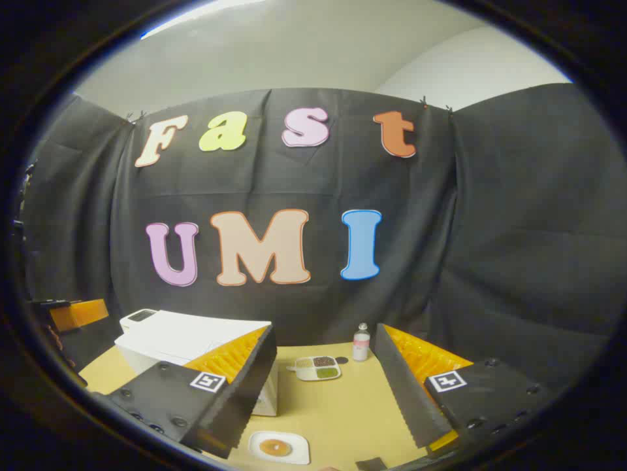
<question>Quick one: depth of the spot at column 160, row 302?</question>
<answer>Roughly 702 millimetres.</answer>
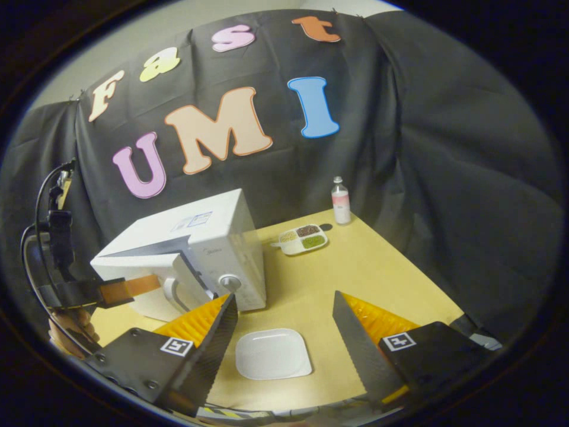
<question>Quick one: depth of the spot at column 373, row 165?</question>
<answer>Roughly 736 millimetres.</answer>
